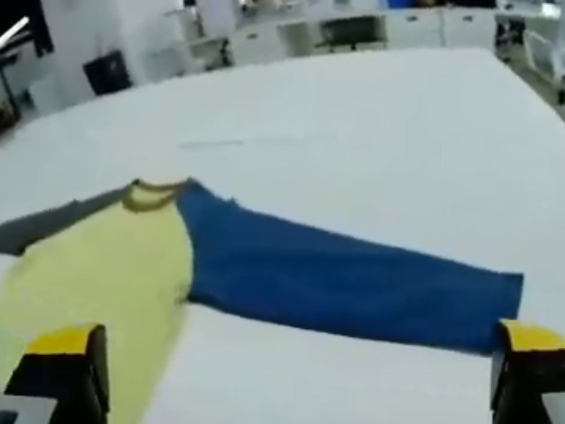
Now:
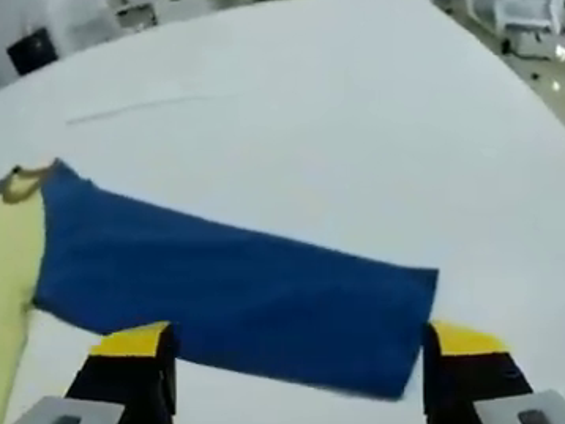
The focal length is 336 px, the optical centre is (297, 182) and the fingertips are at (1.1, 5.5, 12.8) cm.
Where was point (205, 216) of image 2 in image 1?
[340, 232]
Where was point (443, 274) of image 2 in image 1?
[526, 278]
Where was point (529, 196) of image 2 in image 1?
out of view
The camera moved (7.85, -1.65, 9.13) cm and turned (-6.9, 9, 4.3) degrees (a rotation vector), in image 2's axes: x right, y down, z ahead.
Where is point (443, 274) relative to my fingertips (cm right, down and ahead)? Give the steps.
In image 1: (526, 278)
Lens distortion: too large to triangulate
Estimated depth ≈ 19.8 cm
Right of the camera ≈ 9.5 cm
Down from the camera ≈ 6.0 cm
Offset = (right, down, depth) - fingertips = (9.5, 6.0, 19.8) - (1.1, 5.5, 12.8) = (8.4, 0.5, 7.0) cm
Would closing now pinch that exact spot? no
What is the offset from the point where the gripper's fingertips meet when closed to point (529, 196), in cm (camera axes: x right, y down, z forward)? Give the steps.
In image 1: out of view, so can't triangulate
Estimated depth ≈ 23.1 cm
Right of the camera ≈ 19.4 cm
Down from the camera ≈ 1.2 cm
Offset = (right, down, depth) - fingertips = (19.4, 1.2, 23.1) - (1.1, 5.5, 12.8) = (18.3, -4.3, 10.3) cm
Would closing now pinch that exact spot? no
